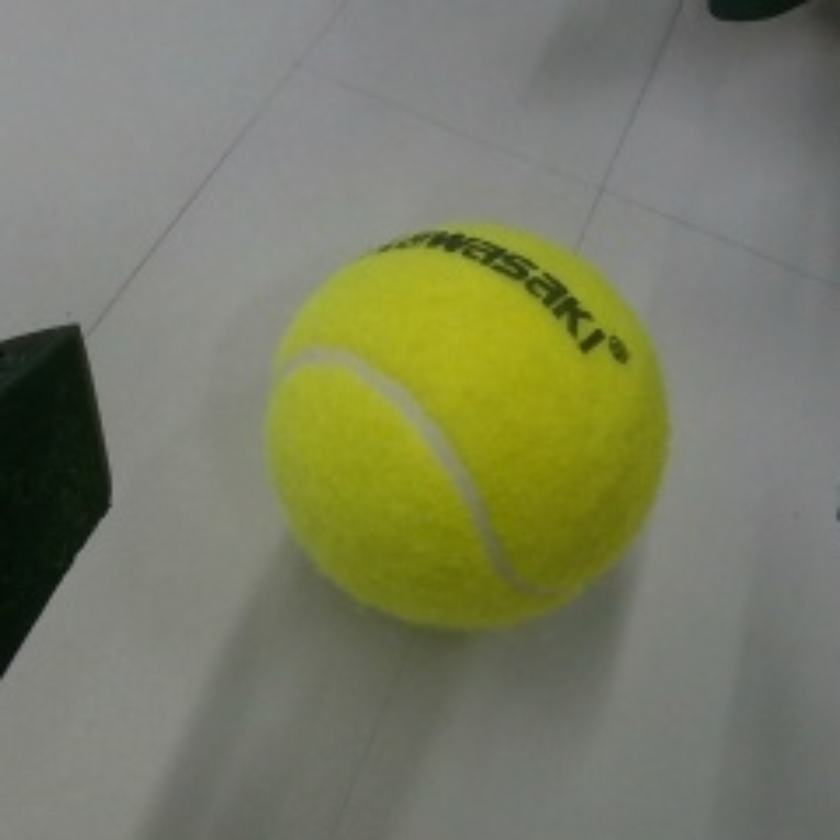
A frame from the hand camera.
1. Tell me if the tennis ball at [470, 428] would slide into a 1 in opening without touching the sides. (Y/N)
N.
2. What distance is the tennis ball at [470, 428] from the camera at?
3.9 in.
